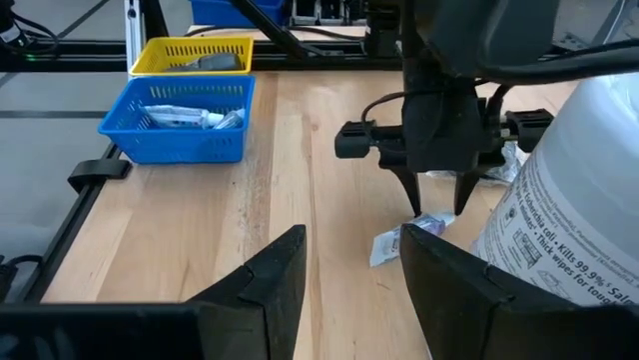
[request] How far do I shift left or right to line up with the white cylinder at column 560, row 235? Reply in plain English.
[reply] The left/right displacement of the white cylinder at column 560, row 235 relative to the tool tip is 0.08 metres right.
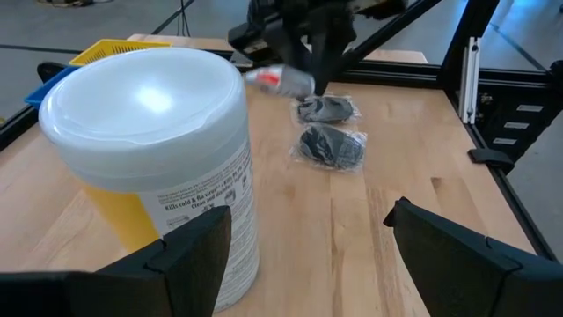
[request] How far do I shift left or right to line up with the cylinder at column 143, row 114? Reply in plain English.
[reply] The left/right displacement of the cylinder at column 143, row 114 relative to the tool tip is 0.08 metres left.
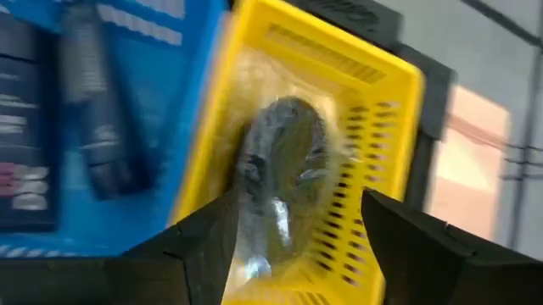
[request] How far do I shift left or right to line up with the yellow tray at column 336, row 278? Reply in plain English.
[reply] The left/right displacement of the yellow tray at column 336, row 278 relative to the tool tip is 0.03 metres right.
